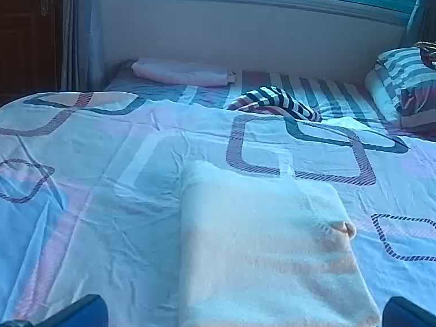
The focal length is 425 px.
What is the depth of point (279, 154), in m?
0.707
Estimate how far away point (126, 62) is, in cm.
215.0
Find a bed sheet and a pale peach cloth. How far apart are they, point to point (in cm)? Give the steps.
Bed sheet: pixel (2, 223), depth ≈ 44.4 cm
Pale peach cloth: pixel (269, 263), depth ≈ 41.2 cm
Gap in the image plane ≈ 31.5 cm
Depth gap = 44.4 − 41.2 = 3.2 cm
Distance = √(gap in the image plane² + depth gap²) = √(31.5² + 3.2²) = 31.7 cm
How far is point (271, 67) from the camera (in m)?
2.226
